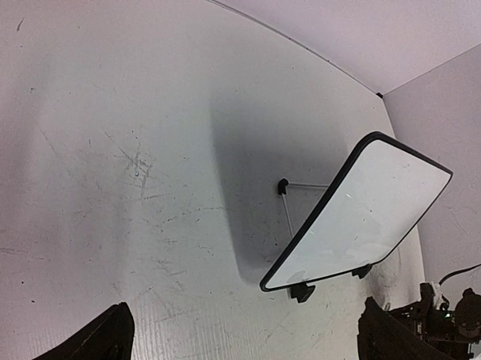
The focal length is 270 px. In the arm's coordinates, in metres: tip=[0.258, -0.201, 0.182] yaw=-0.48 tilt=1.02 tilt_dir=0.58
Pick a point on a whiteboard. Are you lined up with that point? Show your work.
Whiteboard: pixel (386, 185)
Spot straight below the gripper: (131, 297)
Error right in the image ≈ 0.189 m
Error up in the image ≈ 0.106 m
Image right, in the arm's axes = (cos(yaw), sin(yaw)) = (cos(-0.48), sin(-0.48)) = (0.887, -0.462)
Image up, in the arm's axes = (-sin(yaw), cos(yaw)) = (0.462, 0.887)
Move = error right · image right + error up · image up = 0.189 · (0.887, -0.462) + 0.106 · (0.462, 0.887) = (0.217, 0.007) m
Goal = tip + move = (0.258, -0.201) + (0.217, 0.007) = (0.475, -0.194) m
Length of the move = √(0.217² + 0.007²) = 0.217 m
Lined up (within 0.02 m)? 0.217 ≥ 0.02, so no
